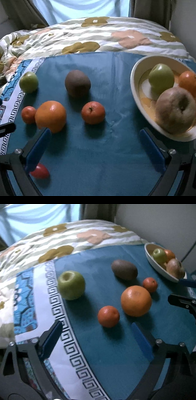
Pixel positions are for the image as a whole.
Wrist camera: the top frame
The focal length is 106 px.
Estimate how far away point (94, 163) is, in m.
0.142
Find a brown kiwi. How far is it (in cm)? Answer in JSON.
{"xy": [77, 83], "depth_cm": 18.6}
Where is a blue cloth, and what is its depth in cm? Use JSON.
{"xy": [94, 153], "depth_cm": 15.1}
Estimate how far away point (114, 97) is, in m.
0.199
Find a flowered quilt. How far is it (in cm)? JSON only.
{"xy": [94, 34], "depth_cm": 68.5}
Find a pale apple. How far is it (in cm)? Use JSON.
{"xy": [176, 109], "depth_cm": 10.6}
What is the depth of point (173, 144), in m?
0.134
